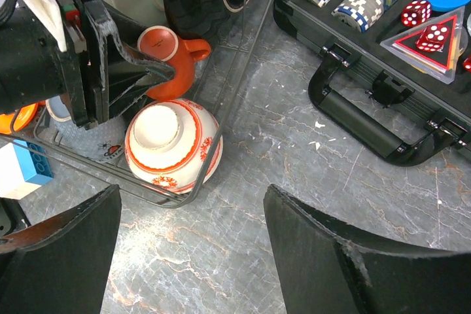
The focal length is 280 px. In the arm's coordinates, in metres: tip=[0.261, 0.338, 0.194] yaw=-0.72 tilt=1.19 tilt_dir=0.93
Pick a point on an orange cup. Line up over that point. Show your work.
Orange cup: at (161, 44)
Going straight down, the gripper lands at: (226, 218)
Offset right in the image ~ -0.043 m
Offset up in the image ~ 0.145 m
Image right, in the arm's axes = (cos(yaw), sin(yaw)) = (cos(-0.72), sin(-0.72)) = (0.752, -0.659)
Image up, in the arm's axes = (-sin(yaw), cos(yaw)) = (0.659, 0.752)
Move = offset right * image right + offset up * image up = -0.043 * (0.752, -0.659) + 0.145 * (0.659, 0.752) = (0.063, 0.137) m
New position = tip + move = (0.261, 0.338) + (0.063, 0.137) = (0.324, 0.475) m
Distance to move = sqrt(0.063**2 + 0.137**2) = 0.151 m
Lined up before moving (within 0.02 m)? 0.151 >= 0.02, so no
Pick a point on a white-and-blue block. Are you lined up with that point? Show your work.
White-and-blue block: at (20, 169)
Going straight down, the gripper lands at: (226, 218)
Offset right in the image ~ -0.260 m
Offset up in the image ~ 0.062 m
Image right, in the arm's axes = (cos(yaw), sin(yaw)) = (cos(-0.72), sin(-0.72)) = (0.752, -0.659)
Image up, in the arm's axes = (-sin(yaw), cos(yaw)) = (0.659, 0.752)
Move = offset right * image right + offset up * image up = -0.260 * (0.752, -0.659) + 0.062 * (0.659, 0.752) = (-0.155, 0.218) m
New position = tip + move = (0.261, 0.338) + (-0.155, 0.218) = (0.106, 0.556) m
Distance to move = sqrt((-0.155)**2 + 0.218**2) = 0.267 m
Lined up (within 0.02 m)? 0.267 >= 0.02, so no
